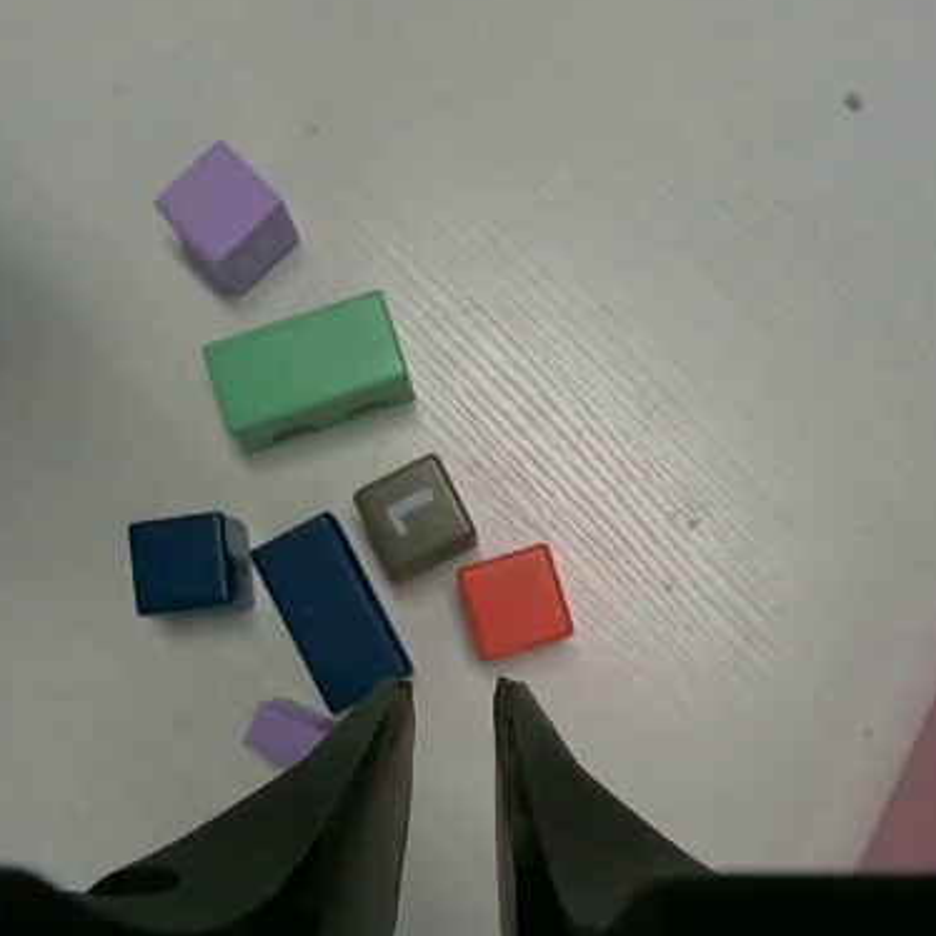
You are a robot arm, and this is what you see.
[request] From the camera's view, which side of the green bar, right or left, is farther from the gripper?
[reply] Left
[request] If the photo is trimmed a little at a time from the top, which of the purple block at (223, 211) or the green bar gets cut off first?
[reply] The purple block
